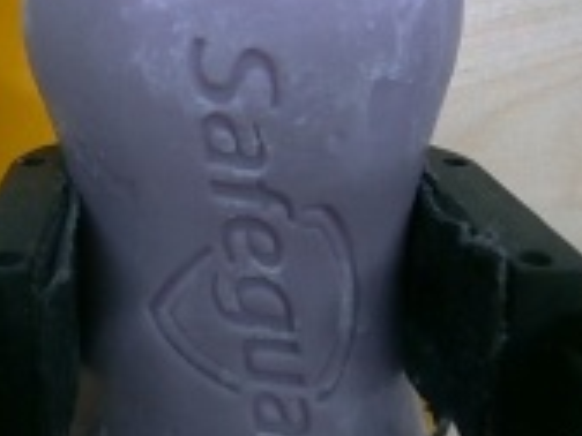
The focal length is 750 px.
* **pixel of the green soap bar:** green soap bar not visible
